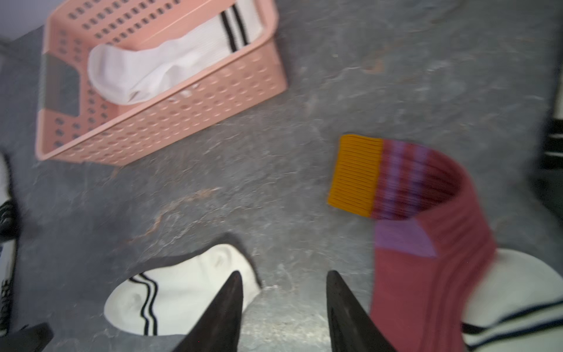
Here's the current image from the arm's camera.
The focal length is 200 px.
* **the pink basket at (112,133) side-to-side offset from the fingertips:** left: 19 centimetres
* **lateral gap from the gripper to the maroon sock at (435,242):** right: 12 centimetres
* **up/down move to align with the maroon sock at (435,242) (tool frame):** down: 3 centimetres
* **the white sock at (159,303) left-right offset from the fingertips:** left: 15 centimetres
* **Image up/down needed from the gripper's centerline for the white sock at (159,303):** down
